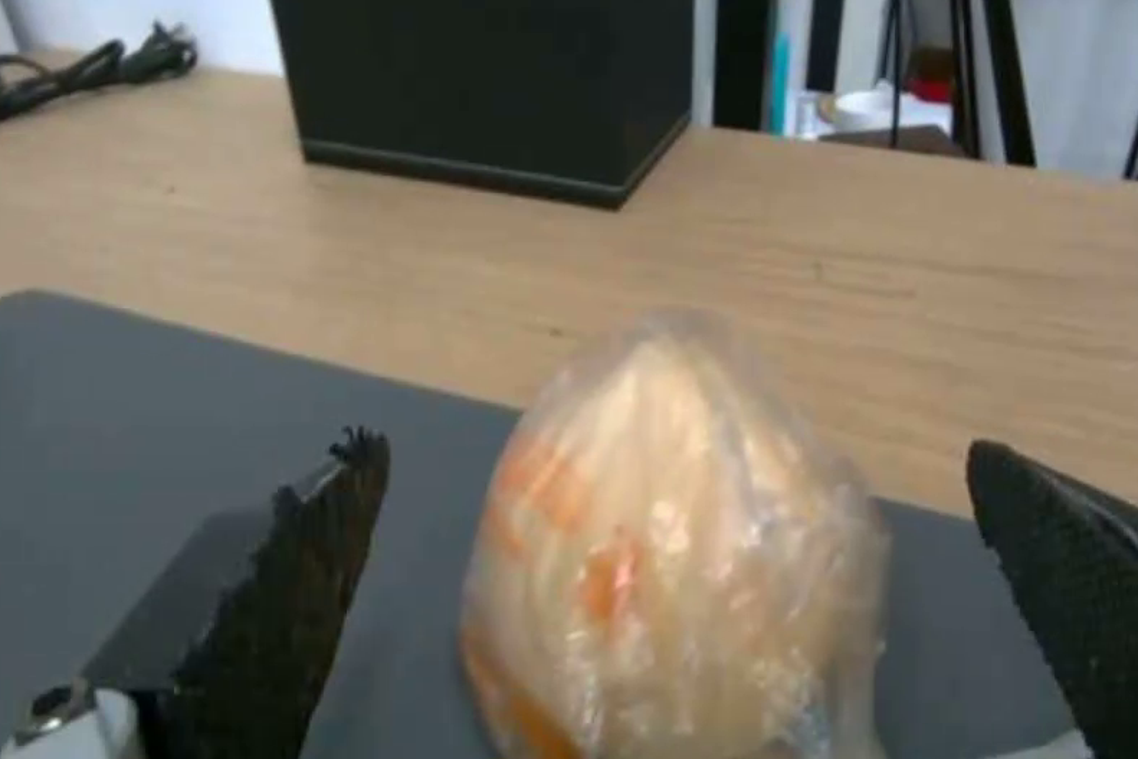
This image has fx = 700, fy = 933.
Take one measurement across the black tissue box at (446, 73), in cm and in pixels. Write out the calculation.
Actual size: about 22.0 cm
Opposite edges: (287, 73), (691, 73)
Size in the image = 691 - 287 = 404 px
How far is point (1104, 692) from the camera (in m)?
0.091
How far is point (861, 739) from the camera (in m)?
0.126
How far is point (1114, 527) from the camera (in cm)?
9.2
